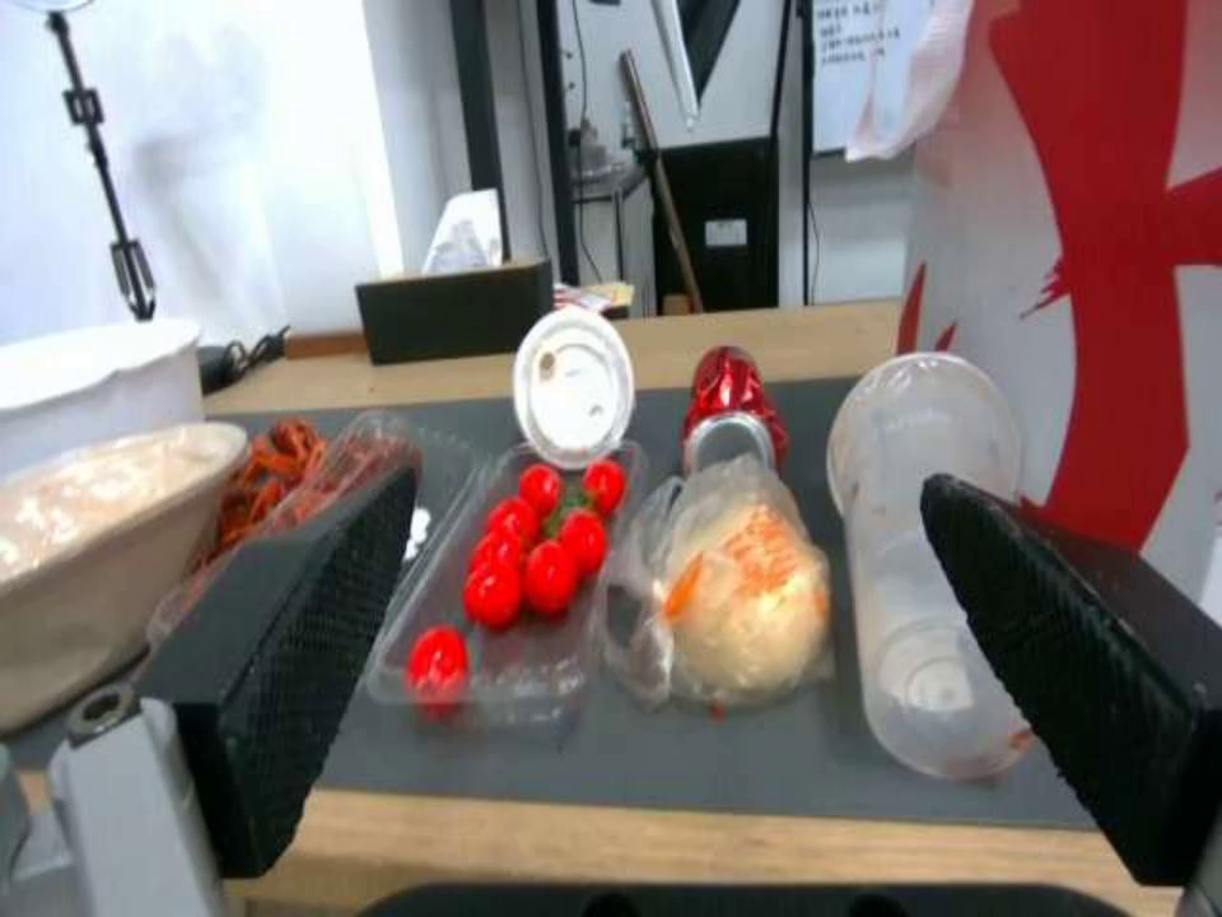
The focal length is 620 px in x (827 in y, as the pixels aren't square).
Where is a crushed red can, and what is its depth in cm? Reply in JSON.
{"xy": [732, 418], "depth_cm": 38.2}
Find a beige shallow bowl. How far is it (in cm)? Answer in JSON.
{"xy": [70, 562], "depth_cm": 29.8}
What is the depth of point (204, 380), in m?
0.761
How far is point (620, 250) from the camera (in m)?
1.846
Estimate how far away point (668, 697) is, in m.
0.281
